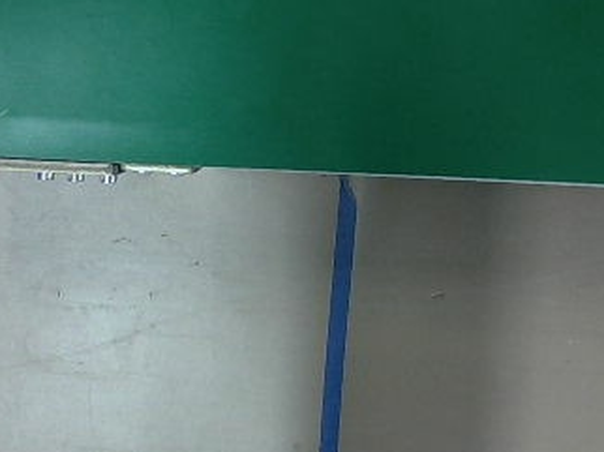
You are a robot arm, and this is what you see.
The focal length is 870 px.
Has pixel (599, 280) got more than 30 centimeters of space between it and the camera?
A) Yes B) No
A)
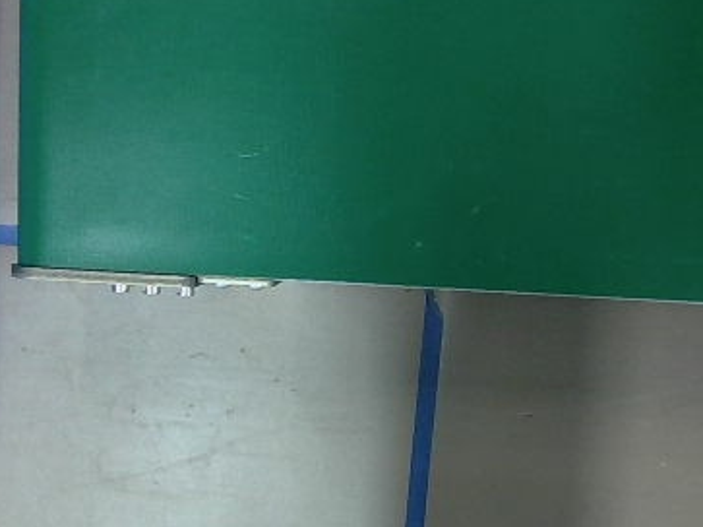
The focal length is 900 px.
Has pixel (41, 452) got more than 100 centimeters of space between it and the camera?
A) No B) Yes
A)
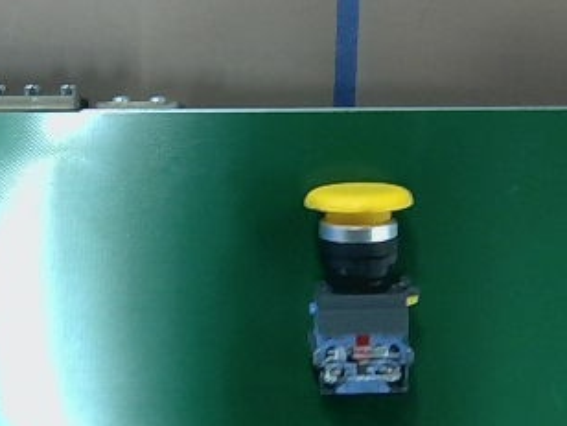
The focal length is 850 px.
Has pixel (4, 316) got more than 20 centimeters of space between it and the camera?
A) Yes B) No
A)
